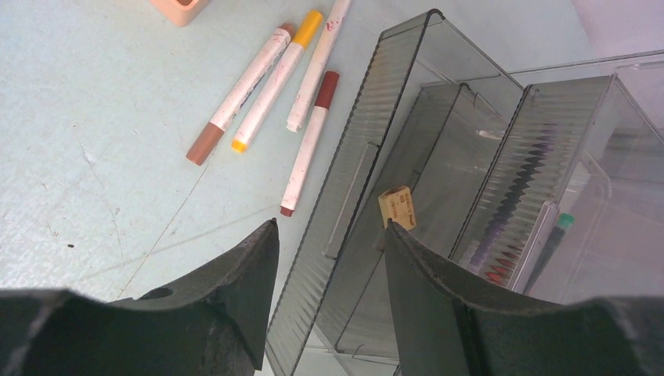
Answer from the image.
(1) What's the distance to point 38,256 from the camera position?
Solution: Seen from the camera, point 38,256 lies at a depth of 0.211 metres.
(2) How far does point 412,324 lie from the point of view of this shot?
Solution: The scene depth at point 412,324 is 0.097 metres.
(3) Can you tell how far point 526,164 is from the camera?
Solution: The depth of point 526,164 is 0.210 metres.
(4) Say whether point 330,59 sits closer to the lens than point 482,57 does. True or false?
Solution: False
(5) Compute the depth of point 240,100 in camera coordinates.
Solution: The camera is separated from point 240,100 by 0.241 metres.
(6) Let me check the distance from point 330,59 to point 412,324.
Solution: The straight-line distance between point 330,59 and point 412,324 is 0.233 metres.
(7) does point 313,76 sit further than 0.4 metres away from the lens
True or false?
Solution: False
